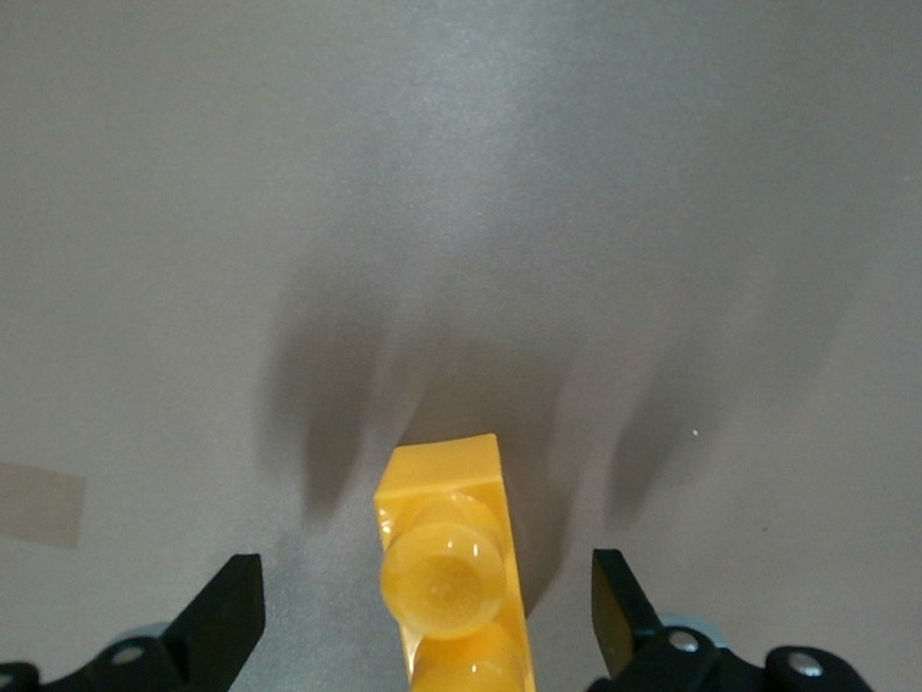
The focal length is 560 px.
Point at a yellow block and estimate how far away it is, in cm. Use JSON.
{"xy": [450, 570], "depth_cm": 11.6}
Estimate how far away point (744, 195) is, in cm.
15.6
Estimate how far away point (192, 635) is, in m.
0.114
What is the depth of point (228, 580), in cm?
13.3
